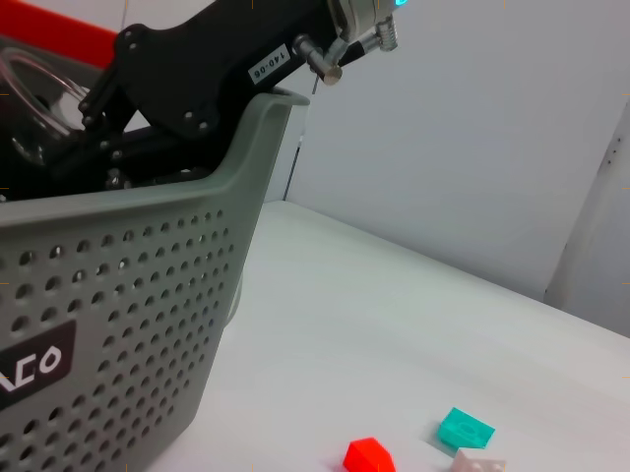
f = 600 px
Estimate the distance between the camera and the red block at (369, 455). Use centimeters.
approx. 32.5 centimeters
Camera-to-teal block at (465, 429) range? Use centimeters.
approx. 40.1 centimeters
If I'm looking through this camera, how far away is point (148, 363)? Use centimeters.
approx. 24.9 centimeters
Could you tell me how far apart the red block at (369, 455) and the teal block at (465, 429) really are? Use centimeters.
approx. 10.4 centimeters
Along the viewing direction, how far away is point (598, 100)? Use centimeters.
approx. 74.6 centimeters
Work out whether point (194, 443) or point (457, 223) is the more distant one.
point (457, 223)
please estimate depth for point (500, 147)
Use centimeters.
approx. 79.2 centimeters
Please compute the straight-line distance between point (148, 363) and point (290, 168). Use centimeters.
approx. 65.7 centimeters
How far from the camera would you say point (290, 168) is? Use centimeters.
approx. 88.6 centimeters
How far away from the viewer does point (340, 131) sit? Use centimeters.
approx. 85.6 centimeters
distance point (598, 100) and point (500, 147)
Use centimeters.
approx. 12.5 centimeters
